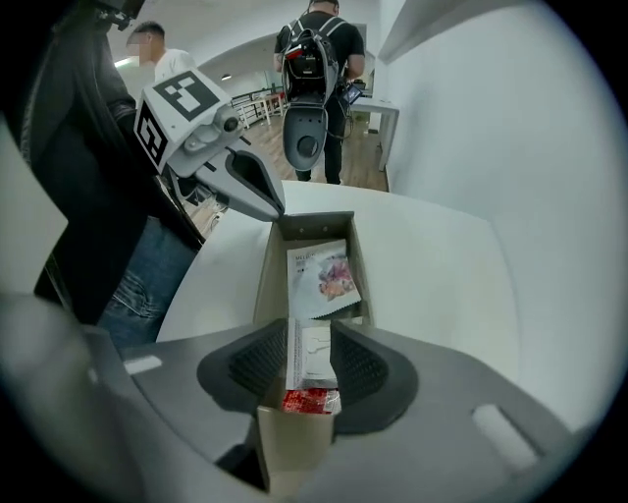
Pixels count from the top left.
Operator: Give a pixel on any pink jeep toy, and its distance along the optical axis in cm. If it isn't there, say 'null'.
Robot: null
Operator: What is the distance between the spot at pixel column 244, row 290 and the spot at pixel column 200, row 195, measured point to point? (in cm) Just the number.
Robot: 14.5
Operator: What's the camera depth reading for the spot at pixel column 414, row 221? (in cm) Just the number.
Robot: 23.9
